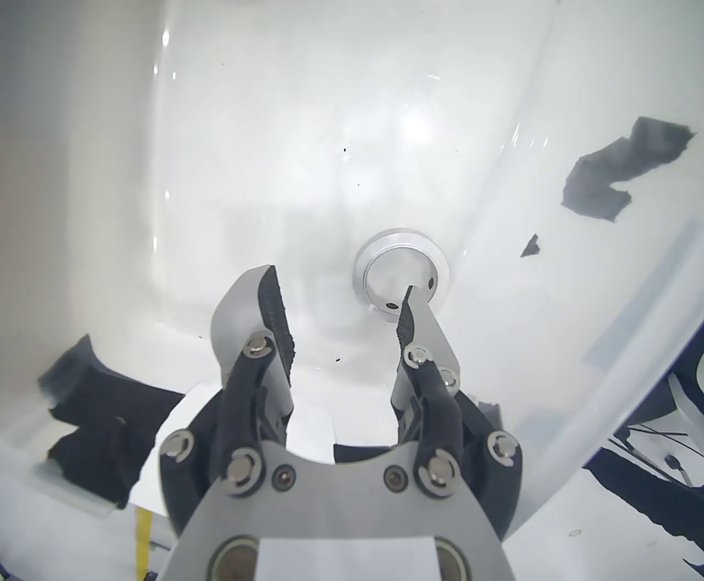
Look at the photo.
Checking: how far is the spot at (333, 353) from my camera right now?
[A] 17.4 cm [B] 5.5 cm [C] 11.9 cm [D] 8.1 cm
[A]
Compute the depth of the spot at (499, 327) in camera coordinates.
[A] 10.8 cm [B] 16.0 cm [C] 23.6 cm [D] 34.8 cm
[B]
How far off is the spot at (381, 330) from whoever took this picture?
[A] 4.2 cm [B] 8.4 cm [C] 16.6 cm [D] 32.8 cm
[C]
The spot at (128, 396) — depth?
[A] 12.8 cm [B] 3.2 cm [C] 1.6 cm [D] 6.4 cm
[A]
Need depth of the spot at (187, 290) from the camera.
[A] 8.2 cm [B] 16.2 cm
[B]
How far away from the viewer does the spot at (466, 14) sit?
[A] 17.4 cm [B] 10.3 cm
[B]
